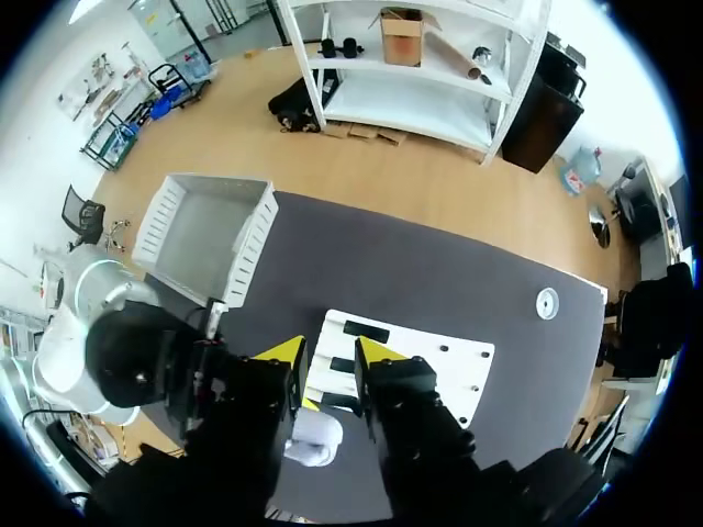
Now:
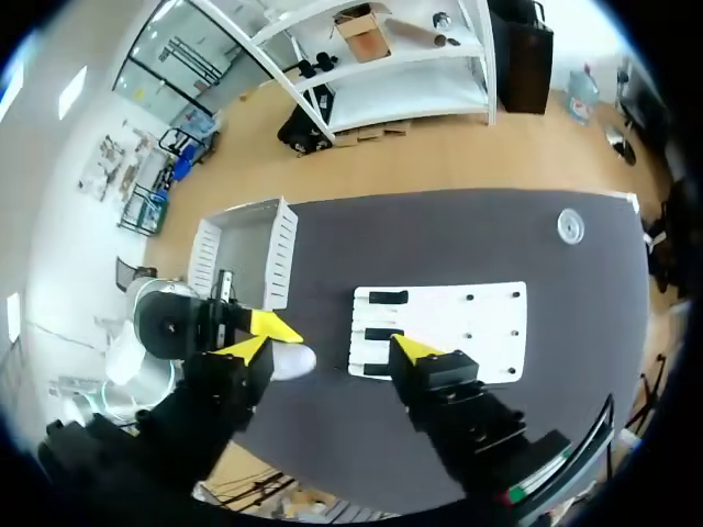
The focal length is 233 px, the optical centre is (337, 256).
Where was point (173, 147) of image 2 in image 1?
[160, 83]
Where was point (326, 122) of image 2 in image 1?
[323, 106]
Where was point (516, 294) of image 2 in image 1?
[485, 354]
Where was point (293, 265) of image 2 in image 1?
[260, 261]
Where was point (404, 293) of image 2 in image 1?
[385, 332]
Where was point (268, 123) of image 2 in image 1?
[263, 88]
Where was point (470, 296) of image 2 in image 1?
[445, 348]
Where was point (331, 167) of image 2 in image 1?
[312, 154]
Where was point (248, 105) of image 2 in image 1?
[250, 64]
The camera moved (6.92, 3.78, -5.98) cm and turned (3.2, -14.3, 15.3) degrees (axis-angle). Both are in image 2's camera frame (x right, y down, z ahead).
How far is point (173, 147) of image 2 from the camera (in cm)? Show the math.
Same point in image 1: (160, 83)
Lens distortion: too large to triangulate
Estimated depth ≈ 252.1 cm
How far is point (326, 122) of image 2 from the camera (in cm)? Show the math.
Same point in image 1: (323, 106)
Lens distortion: too large to triangulate
Estimated depth ≈ 147.5 cm
